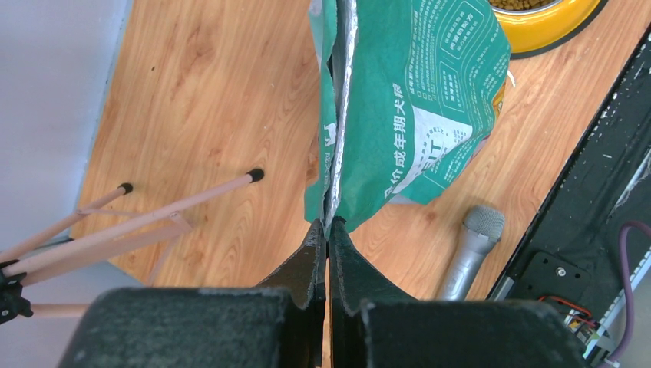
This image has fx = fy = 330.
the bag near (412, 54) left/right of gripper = Right.
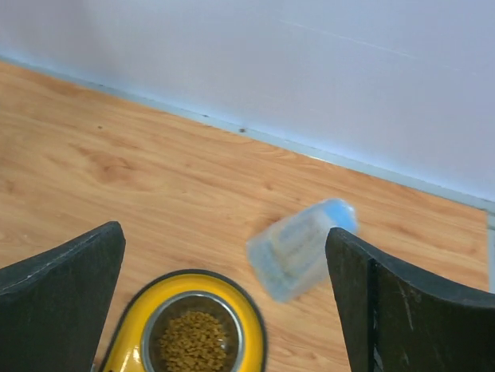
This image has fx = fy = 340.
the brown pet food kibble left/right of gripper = Left.
